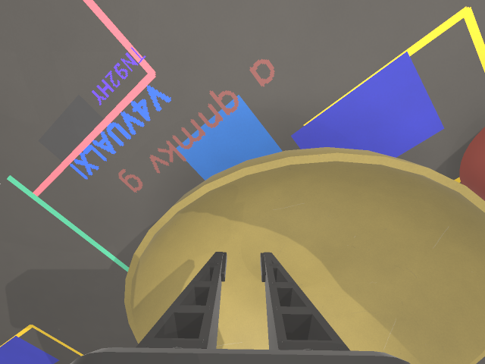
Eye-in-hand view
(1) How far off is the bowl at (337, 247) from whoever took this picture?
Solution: approx. 176 millimetres
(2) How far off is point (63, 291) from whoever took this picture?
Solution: approx. 214 millimetres
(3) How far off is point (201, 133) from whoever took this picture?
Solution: approx. 148 millimetres
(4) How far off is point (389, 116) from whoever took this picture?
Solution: approx. 139 millimetres
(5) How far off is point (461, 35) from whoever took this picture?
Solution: approx. 121 millimetres
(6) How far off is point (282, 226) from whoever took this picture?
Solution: approx. 170 millimetres
